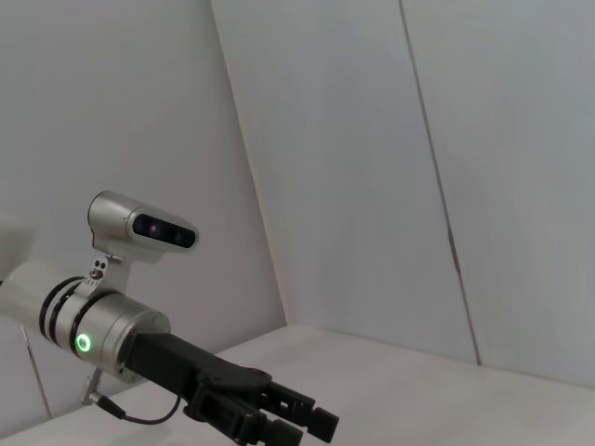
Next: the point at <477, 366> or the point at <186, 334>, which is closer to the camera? point at <477, 366>
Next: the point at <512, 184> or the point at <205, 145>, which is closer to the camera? point at <512, 184>
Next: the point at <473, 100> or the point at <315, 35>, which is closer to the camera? point at <473, 100>
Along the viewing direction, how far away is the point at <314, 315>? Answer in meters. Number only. 0.776
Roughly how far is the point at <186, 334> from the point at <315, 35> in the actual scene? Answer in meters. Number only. 0.417
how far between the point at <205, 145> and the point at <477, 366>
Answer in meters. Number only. 0.456
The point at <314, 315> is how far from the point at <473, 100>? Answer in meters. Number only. 0.389
